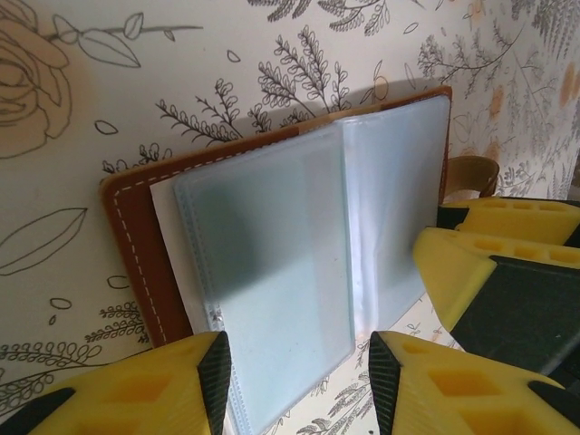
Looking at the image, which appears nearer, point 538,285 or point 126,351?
point 126,351

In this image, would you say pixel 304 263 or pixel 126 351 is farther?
pixel 304 263

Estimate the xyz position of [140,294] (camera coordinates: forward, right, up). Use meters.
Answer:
(0.085, -0.037, -0.018)

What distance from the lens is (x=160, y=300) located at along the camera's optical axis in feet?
0.290

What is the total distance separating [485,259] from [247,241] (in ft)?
0.277

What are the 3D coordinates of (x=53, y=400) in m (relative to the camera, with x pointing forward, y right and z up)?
(0.061, -0.041, -0.032)

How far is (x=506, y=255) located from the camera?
0.125m

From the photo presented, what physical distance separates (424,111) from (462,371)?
0.106 m

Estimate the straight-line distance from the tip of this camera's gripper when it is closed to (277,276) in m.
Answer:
0.024

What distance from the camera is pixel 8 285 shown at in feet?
0.233

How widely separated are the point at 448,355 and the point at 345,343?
0.075 m

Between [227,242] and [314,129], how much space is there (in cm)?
4.7

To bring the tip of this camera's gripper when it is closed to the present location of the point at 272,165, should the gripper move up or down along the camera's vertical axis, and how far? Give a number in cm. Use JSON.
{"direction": "up", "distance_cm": 4.9}

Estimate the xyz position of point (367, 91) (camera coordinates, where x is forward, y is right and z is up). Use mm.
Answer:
(134, 28, 48)

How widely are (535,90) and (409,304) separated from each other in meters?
0.212

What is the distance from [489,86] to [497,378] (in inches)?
7.81

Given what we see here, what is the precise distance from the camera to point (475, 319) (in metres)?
0.131

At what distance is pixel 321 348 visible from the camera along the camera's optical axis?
13.3 centimetres

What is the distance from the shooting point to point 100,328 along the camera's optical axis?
0.086 meters

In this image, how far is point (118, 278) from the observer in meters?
0.086

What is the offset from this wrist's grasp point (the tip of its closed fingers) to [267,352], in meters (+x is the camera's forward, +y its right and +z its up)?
(0.020, -0.010, -0.009)

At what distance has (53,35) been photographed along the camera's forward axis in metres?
0.067

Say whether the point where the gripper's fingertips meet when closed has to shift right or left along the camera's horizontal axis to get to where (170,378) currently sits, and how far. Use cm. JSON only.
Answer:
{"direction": "left", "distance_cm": 2.6}

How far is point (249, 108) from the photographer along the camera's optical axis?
3.94 inches
